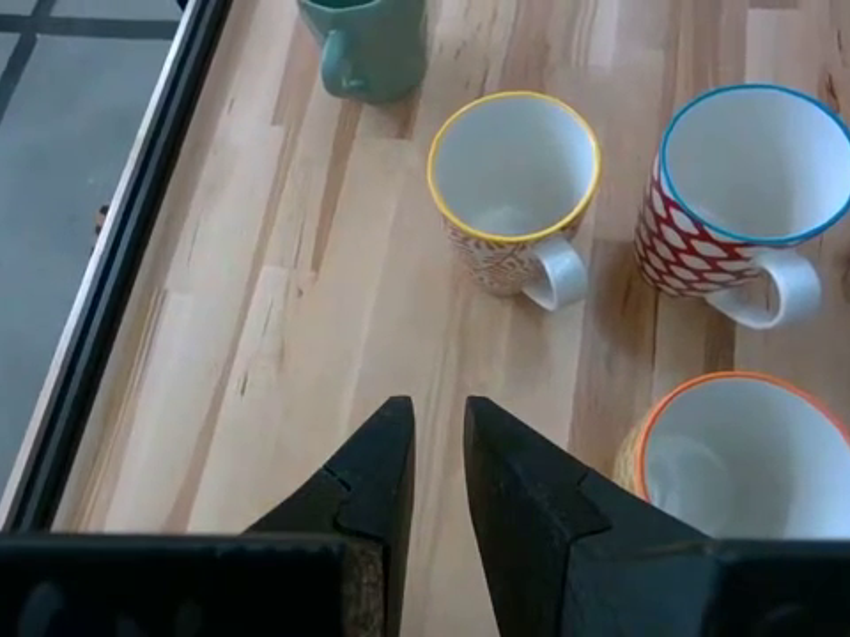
The green mug located at <367, 32> lies at roughly 359 millimeters from the camera.
The gripper is lined up with the green mug located at <367, 32> once it moves 28 millimeters to the left and 105 millimeters up.
According to the wrist camera, the yellow-rimmed mug located at <514, 153> sits relative to the claw's center line at 36 millimeters up.
In the pointing direction, the distance still to close between the jaws and the red-and-white patterned mug located at <753, 186> is 212 millimeters.
The fingertips would draw even with the yellow-rimmed mug located at <514, 153> after a forward move of 242 millimeters.
